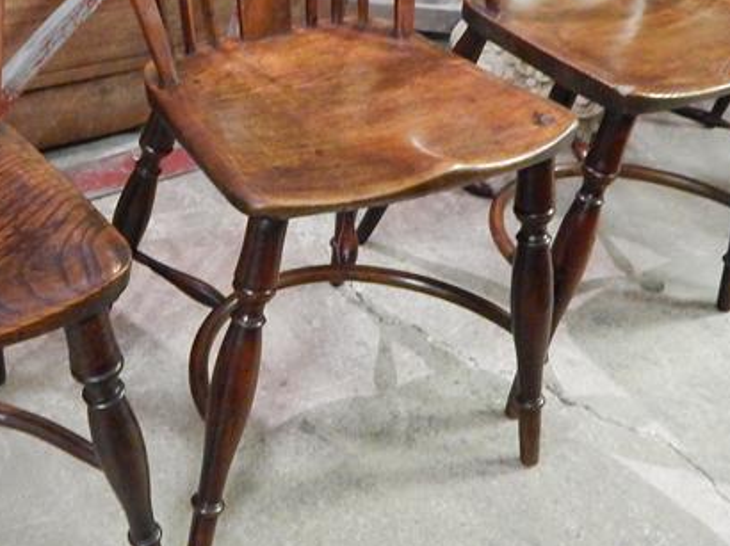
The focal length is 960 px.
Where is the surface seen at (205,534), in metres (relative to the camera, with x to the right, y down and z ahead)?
(-0.20, 0.33, 1.22)

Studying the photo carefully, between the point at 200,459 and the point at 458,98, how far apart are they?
2.10 feet

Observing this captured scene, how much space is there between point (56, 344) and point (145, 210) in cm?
40

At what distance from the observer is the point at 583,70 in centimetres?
136

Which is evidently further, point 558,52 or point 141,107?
point 141,107

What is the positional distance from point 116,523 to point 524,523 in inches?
22.5

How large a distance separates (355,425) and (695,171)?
4.06 ft

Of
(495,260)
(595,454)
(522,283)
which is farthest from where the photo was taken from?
(495,260)

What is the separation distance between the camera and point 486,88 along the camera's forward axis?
1.27 meters

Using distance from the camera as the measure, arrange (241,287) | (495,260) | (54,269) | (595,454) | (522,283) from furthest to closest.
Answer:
(495,260), (595,454), (522,283), (241,287), (54,269)

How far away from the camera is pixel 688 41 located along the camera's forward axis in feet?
4.90

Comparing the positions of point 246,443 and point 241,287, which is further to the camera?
point 246,443

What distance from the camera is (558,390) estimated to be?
1694 mm

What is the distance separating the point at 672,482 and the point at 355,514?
0.49m

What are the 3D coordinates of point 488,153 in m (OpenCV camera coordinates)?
(0.14, -0.14, 1.12)

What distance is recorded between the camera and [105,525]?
1304 millimetres

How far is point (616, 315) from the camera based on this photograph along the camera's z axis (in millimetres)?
1885

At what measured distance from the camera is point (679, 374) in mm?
1775

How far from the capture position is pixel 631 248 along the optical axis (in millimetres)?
2074

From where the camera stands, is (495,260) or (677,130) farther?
(677,130)

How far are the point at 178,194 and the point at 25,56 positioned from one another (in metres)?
0.46

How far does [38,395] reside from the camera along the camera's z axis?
1462 mm

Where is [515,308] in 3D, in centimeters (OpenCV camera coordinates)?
(20, 4, 137)
